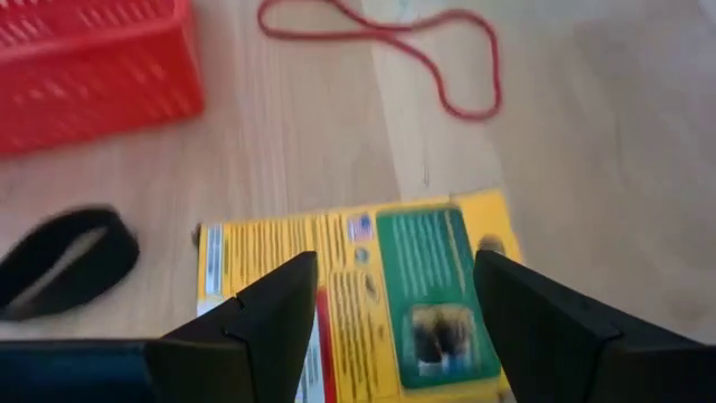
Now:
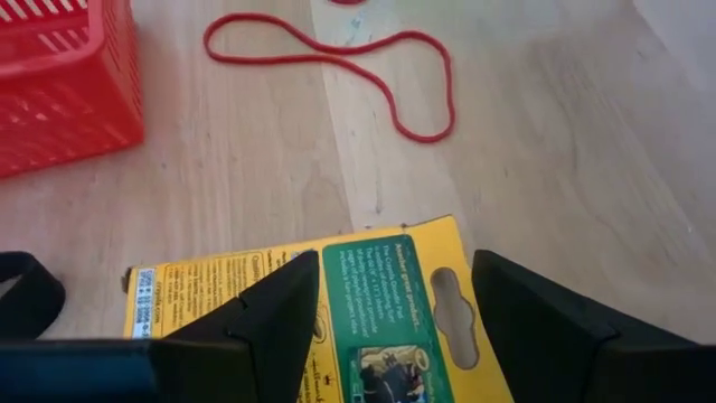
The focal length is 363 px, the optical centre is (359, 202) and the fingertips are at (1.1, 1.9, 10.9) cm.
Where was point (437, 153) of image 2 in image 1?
[483, 130]
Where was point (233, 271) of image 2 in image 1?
[293, 232]
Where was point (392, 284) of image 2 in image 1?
[441, 249]
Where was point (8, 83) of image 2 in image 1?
[104, 50]
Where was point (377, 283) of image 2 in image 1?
[427, 248]
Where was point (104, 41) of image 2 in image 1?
[184, 12]
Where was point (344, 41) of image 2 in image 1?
[392, 19]
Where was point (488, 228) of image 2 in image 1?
[531, 199]
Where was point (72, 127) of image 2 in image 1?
[146, 95]
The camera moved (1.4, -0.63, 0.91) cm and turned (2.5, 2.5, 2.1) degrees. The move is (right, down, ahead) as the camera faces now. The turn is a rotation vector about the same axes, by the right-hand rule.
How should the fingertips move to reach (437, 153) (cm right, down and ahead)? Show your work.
Match in image 1: (483, 130)
Lens distortion: small
Without the rotation = (483, 130) rotated by (-2.5, -2.5, -2.1) degrees = (462, 143)
Parallax in x = 462 - 437 = 25 px
Pixels from centre = 462 - 359 = 103 px
Depth = (focal length · move right - pixels from centre · move ahead) / parallax = (363 · 1.4 - 103 · 0.91) / 25 = (508.2 - 93.73) / 25 = 414.47 / 25 = 16.6 cm
Right of the camera = (x - centre x) · depth / focal length = (437 - 359) · 16.6 / 363 = 3.6 cm
Down from the camera = (y - centre y) · depth / focal length = (153 - 202) · 16.6 / 363 = -2.2 cm
From the fingertips = (right, down, depth) - fingertips = (3.6, -2.2, 16.6) - (1.1, 1.9, 10.9) = (2.5, -4.1, 5.7) cm
If I closed now, would that point be between the fingertips? no
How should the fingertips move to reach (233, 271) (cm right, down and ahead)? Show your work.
Match in image 1: (293, 232)
Lens distortion: small
Without the rotation = (293, 232) rotated by (-2.5, -2.5, -2.1) degrees = (278, 251)
Parallax in x = 278 - 233 = 45 px
Pixels from centre = 278 - 359 = -81 px
Depth = (focal length · move right - pixels from centre · move ahead) / parallax = (363 · 1.4 - (-81) · 0.91) / 45 = (508.2 - (-73.71)) / 45 = 581.91 / 45 = 12.9 cm
Right of the camera = (x - centre x) · depth / focal length = (233 - 359) · 12.9 / 363 = -4.5 cm
Down from the camera = (y - centre y) · depth / focal length = (271 - 202) · 12.9 / 363 = 2.5 cm
From the fingertips = (right, down, depth) - fingertips = (-4.5, 2.5, 12.9) - (1.1, 1.9, 10.9) = (-5.6, 0.6, 2.0) cm
If I closed now, would that point be between the fingertips? no
